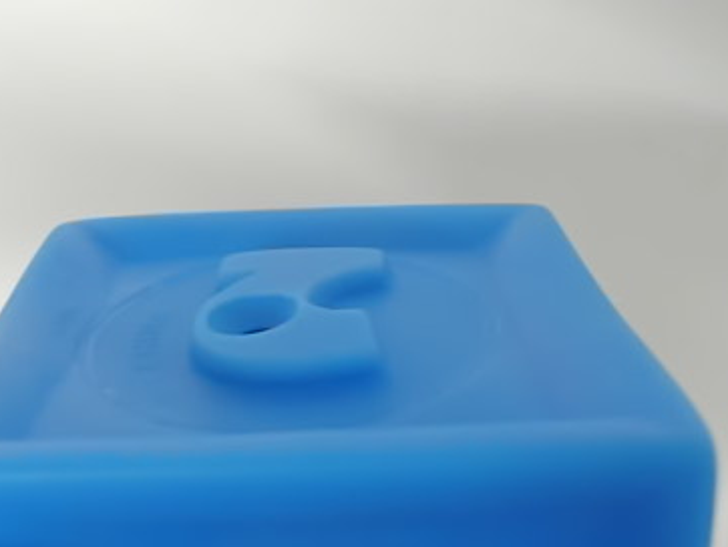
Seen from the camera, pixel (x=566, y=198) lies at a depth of 0.196 m.
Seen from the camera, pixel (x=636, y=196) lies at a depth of 0.197 m.
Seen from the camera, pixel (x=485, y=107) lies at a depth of 0.190 m.
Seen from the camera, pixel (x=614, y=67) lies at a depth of 0.188 m.
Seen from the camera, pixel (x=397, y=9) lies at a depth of 0.183 m.
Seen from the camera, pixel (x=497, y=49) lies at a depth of 0.187 m.
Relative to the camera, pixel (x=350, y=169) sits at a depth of 0.193 m.
